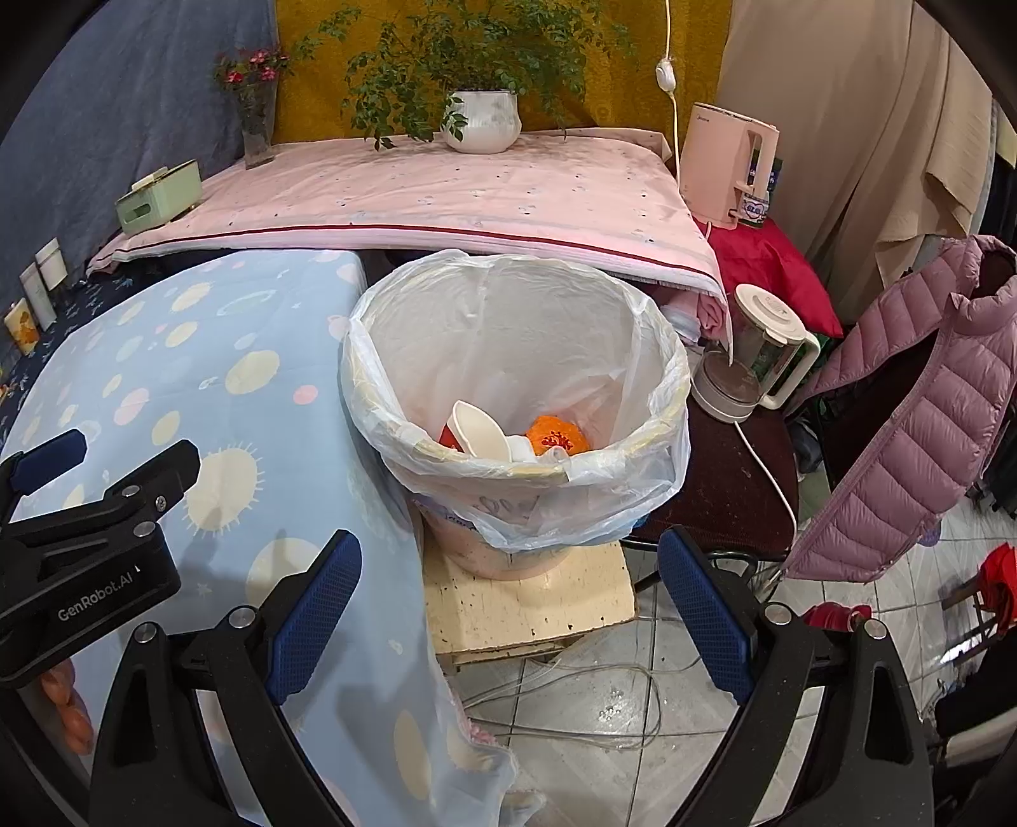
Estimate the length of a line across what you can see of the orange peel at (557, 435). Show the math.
Actual size ≈ 6.6 cm
Edges: (525, 435), (584, 435)
Size in the image = 584 - 525 = 59 px
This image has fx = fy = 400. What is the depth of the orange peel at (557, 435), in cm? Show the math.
Distance = focal length * actual size / size in the image = 400 * 6.6 / 59 = 44.7 cm
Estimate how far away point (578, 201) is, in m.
0.455
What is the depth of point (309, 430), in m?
0.230
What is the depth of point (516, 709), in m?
0.701
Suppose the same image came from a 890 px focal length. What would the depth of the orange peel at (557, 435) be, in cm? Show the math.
Distance = focal length * actual size / size in the image = 890 * 6.6 / 59 = 99.6 cm
